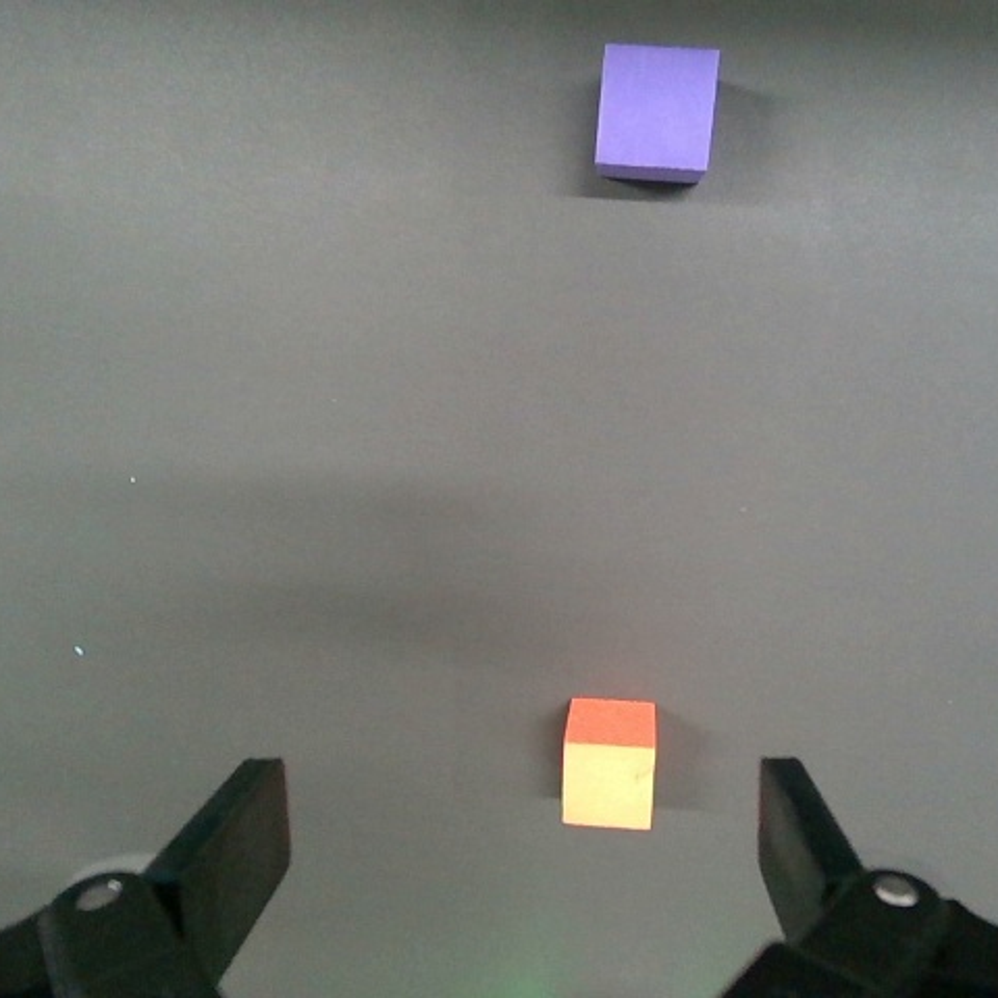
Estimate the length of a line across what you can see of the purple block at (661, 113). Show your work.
Physical size ≈ 5.9 cm
Opposite edges: (599, 108), (711, 117)
Size in pixels = sqrt((711 - 599)^2 + (117 - 108)^2) = 112 px
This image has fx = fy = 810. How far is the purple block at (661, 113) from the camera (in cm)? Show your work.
Distance = focal length * physical size / size in pixels = 810 * 5.9 / 112 = 42.7 cm
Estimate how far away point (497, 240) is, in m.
0.51
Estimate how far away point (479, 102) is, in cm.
48.8
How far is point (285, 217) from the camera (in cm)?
51.6
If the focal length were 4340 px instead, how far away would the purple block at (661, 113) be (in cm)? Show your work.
Distance = focal length * physical size / size in pixels = 4340 * 5.9 / 112 = 228.6 cm
